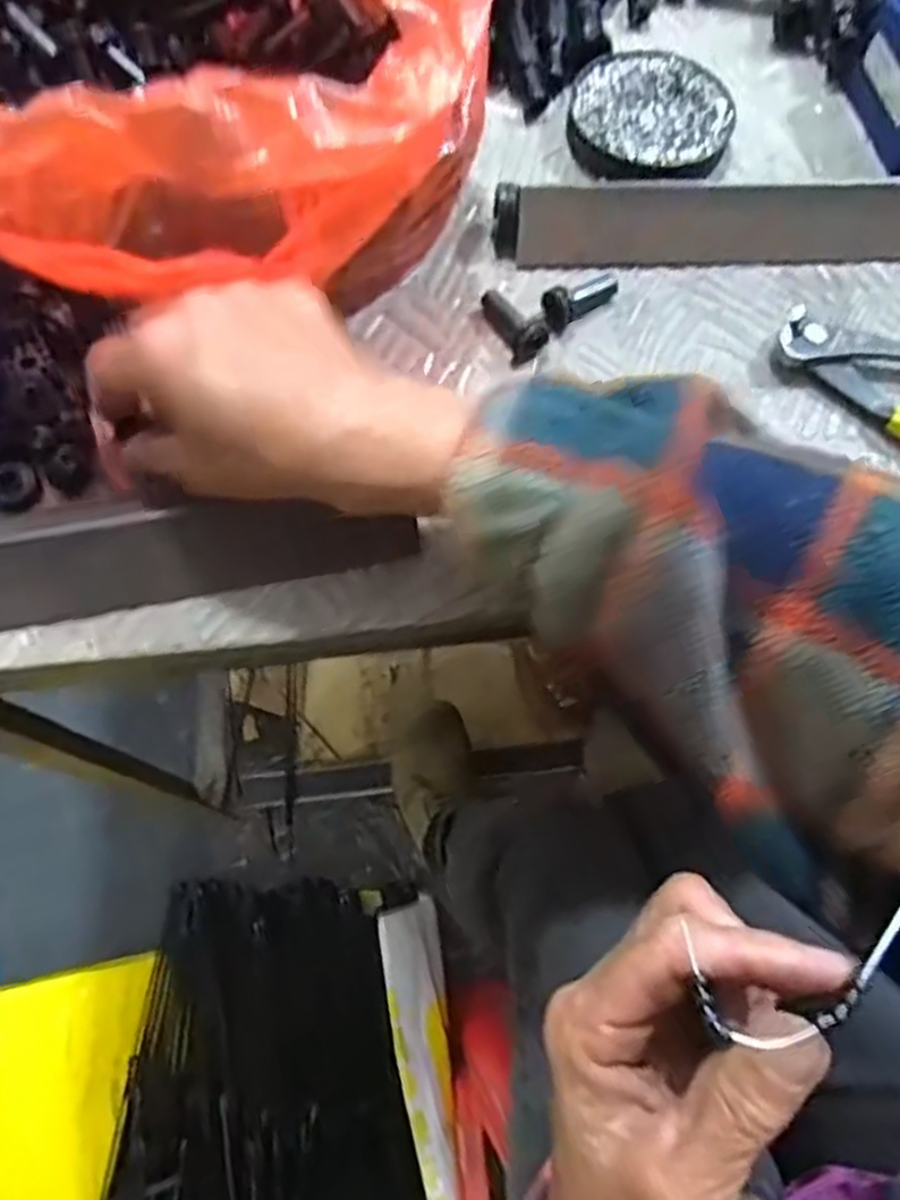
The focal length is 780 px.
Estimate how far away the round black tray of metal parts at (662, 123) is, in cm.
41.1
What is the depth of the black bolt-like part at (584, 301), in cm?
36.8
